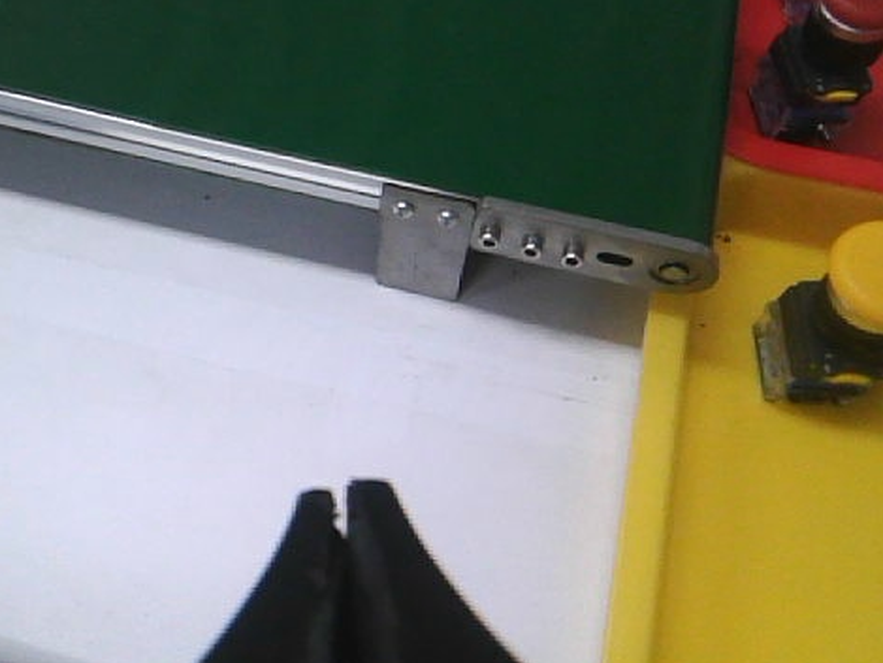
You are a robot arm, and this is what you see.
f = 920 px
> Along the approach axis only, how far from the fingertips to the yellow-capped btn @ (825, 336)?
7.6 in more.
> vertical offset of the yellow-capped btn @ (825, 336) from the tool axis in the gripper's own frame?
The gripper should go 1.9 in down.
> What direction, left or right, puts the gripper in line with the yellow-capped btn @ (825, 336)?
Right, that's it.
